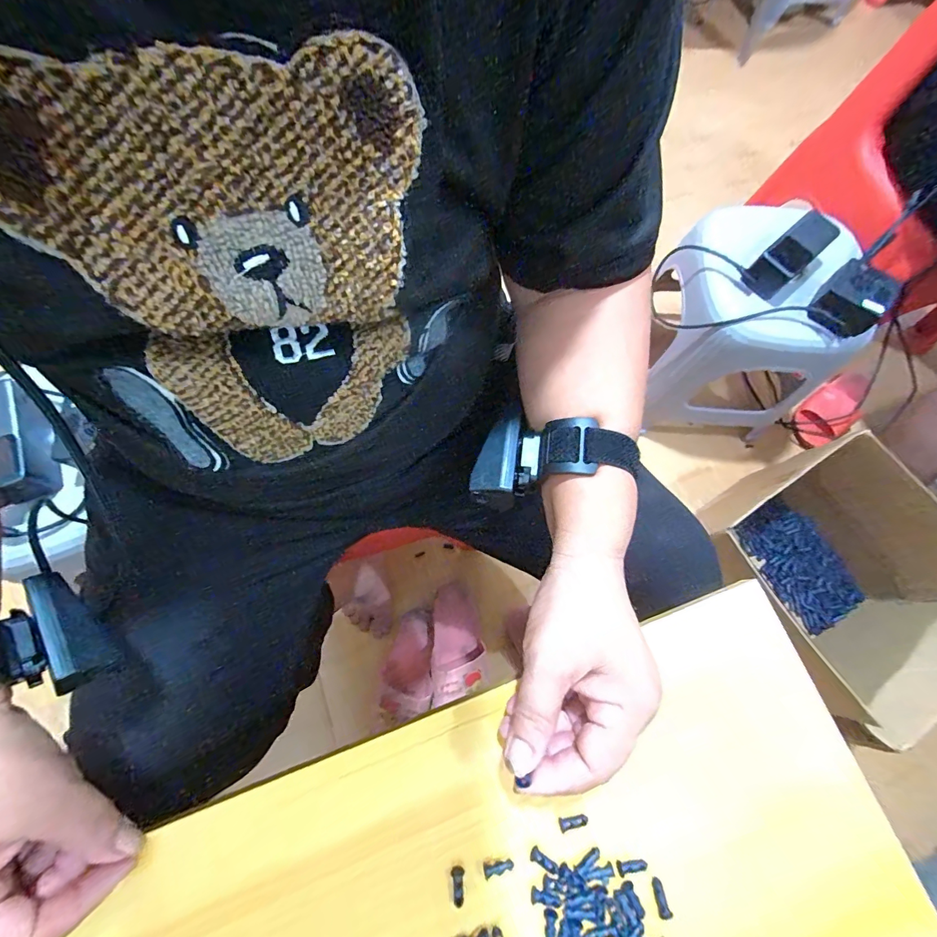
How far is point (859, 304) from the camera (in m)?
0.537
